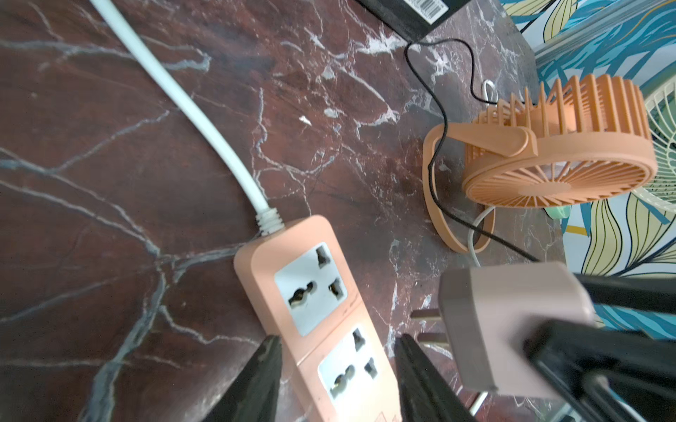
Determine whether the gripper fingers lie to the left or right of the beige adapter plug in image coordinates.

Left.

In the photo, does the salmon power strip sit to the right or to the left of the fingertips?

Left.

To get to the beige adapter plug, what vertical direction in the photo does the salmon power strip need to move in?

Down.

